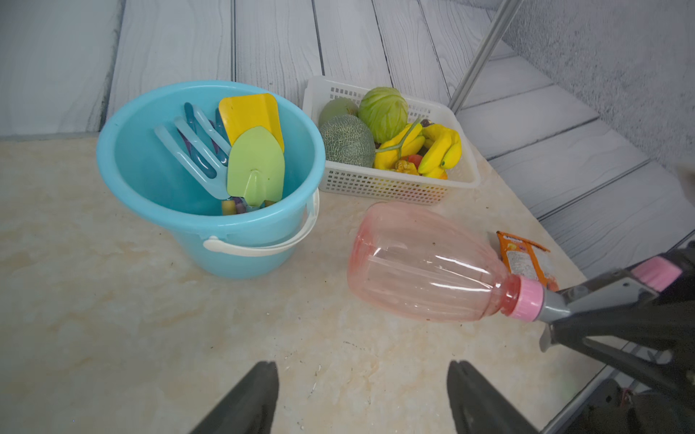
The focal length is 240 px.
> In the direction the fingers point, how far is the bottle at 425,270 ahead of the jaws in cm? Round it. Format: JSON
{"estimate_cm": 7}
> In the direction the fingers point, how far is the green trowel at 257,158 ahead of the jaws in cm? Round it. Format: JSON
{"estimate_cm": 26}
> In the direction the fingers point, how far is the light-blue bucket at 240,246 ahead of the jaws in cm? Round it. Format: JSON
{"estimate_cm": 14}
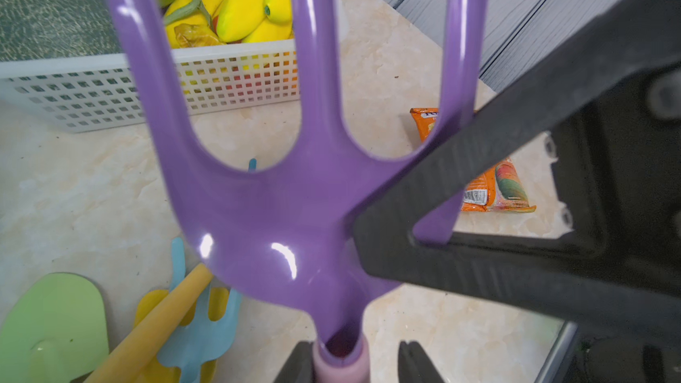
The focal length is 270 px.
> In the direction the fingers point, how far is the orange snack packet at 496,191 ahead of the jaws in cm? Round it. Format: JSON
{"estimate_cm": 23}
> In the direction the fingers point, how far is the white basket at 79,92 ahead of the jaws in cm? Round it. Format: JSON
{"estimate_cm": 19}
